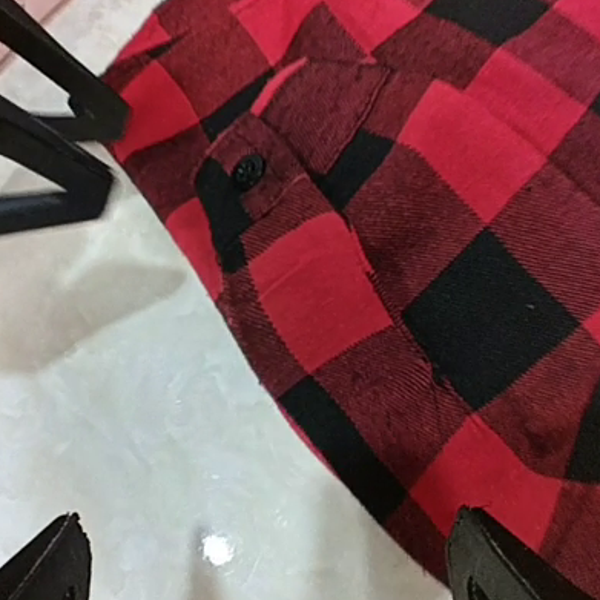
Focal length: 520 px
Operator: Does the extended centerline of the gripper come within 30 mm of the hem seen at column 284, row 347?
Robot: Yep.
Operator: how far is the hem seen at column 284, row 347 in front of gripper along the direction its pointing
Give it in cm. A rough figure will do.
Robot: ~6 cm.
